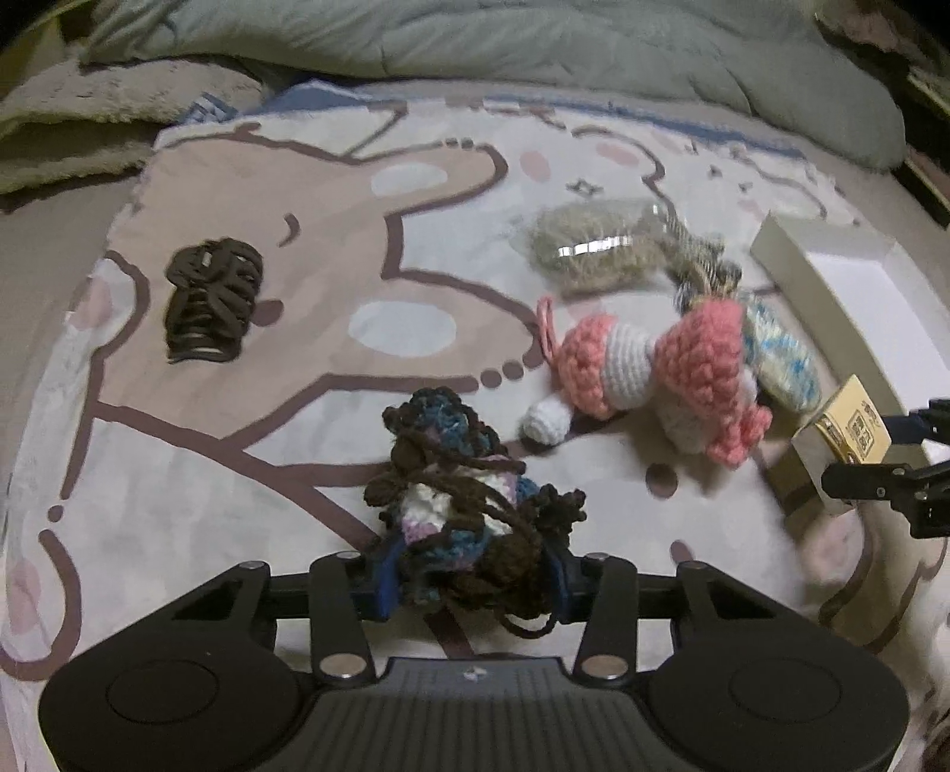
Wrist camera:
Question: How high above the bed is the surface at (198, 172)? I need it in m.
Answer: 0.03m.

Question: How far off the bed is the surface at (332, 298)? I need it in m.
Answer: 0.00m.

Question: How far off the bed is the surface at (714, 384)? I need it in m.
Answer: 0.07m.

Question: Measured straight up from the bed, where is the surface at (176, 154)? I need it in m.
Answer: 0.05m.

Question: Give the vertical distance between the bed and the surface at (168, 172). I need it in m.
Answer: 0.04m.

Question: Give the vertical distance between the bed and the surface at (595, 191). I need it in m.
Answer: 0.00m.

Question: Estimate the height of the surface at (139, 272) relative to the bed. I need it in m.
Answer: 0.02m.

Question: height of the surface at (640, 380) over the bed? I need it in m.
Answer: 0.04m.

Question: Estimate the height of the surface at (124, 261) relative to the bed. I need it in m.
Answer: 0.03m.

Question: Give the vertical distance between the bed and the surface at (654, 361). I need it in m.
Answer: 0.05m.

